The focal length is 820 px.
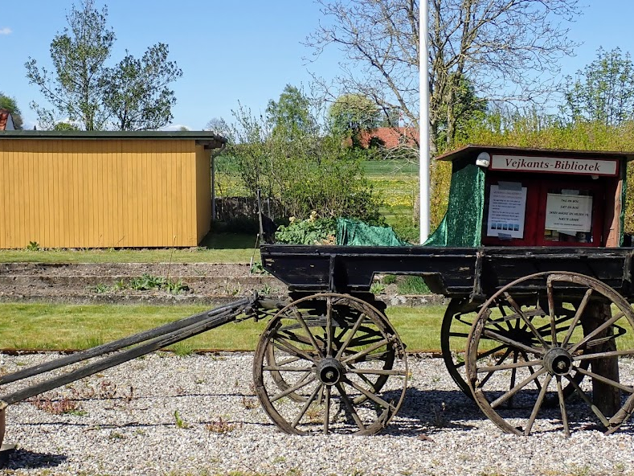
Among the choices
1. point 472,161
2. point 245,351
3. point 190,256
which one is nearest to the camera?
point 472,161

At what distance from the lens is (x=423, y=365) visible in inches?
364

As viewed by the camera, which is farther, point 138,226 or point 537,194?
point 138,226

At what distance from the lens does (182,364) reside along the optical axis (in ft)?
30.3

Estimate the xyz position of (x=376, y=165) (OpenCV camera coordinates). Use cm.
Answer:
(291, -356, 4019)

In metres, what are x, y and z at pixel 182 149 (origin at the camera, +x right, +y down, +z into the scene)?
(-3.36, -2.21, 20.49)

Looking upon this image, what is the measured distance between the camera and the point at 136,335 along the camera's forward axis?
6571 millimetres

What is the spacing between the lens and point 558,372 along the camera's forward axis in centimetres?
634

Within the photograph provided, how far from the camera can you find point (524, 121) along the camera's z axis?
1999 cm

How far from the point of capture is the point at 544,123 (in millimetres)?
20141

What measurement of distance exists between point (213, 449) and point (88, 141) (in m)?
15.6

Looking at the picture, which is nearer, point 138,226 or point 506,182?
point 506,182

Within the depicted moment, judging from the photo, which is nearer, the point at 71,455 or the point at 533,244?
the point at 71,455

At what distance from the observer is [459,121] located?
73.7 ft

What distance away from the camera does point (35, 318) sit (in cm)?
1191

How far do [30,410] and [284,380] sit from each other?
236cm

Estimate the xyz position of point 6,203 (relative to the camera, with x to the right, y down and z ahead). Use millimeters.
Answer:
(-7730, -869, 20510)

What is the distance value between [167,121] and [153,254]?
1915 cm

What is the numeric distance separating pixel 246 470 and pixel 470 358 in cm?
189

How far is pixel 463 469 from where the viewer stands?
573 centimetres

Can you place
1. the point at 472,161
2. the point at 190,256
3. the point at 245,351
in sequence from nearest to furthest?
the point at 472,161 < the point at 245,351 < the point at 190,256

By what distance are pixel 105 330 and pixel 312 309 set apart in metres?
5.09

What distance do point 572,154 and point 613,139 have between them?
1525 centimetres
